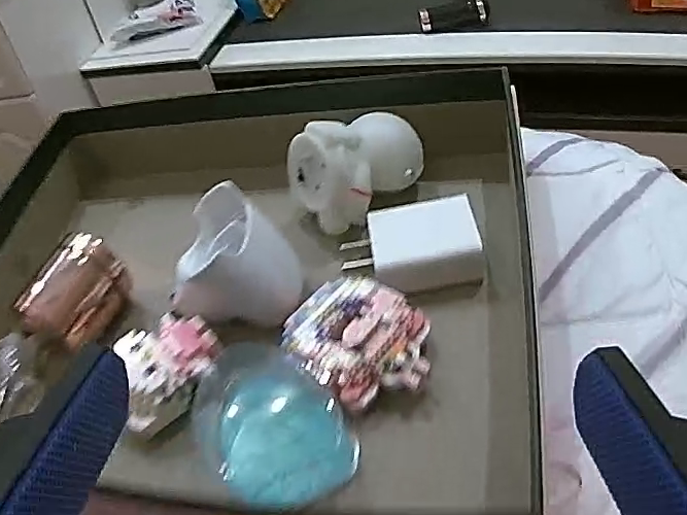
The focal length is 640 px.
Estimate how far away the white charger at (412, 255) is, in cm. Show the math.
Real size ≈ 4.1 cm
Opposite edges: (405, 205), (418, 290)
Size in the image = √((418 - 405)² + (290 - 205)²) = 86 px
Distance = focal length × real size / size in the image = 640 × 4.1 / 86 = 30.5 cm
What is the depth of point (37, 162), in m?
0.352
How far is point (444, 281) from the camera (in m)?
0.282
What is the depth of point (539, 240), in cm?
29.9
